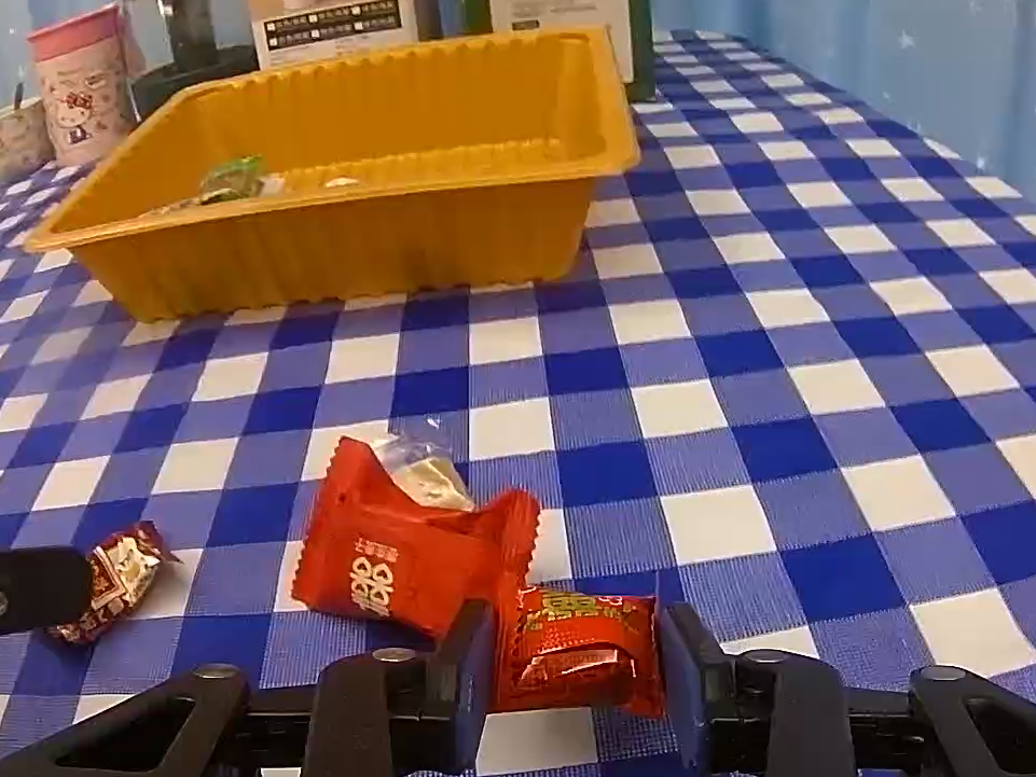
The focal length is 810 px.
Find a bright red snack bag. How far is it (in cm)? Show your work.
Location: (564, 648)
Opposite edges: (577, 706), (581, 594)
Size in the image = √((581 - 577)² + (706 - 594)²) = 112 px
Actual size ≈ 2.0 cm
Distance from the camera = focal length · actual size / size in the image = 810 · 2.0 / 112 = 14.5 cm
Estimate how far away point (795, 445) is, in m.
0.247
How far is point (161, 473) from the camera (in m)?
0.259
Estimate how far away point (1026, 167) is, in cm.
83.5
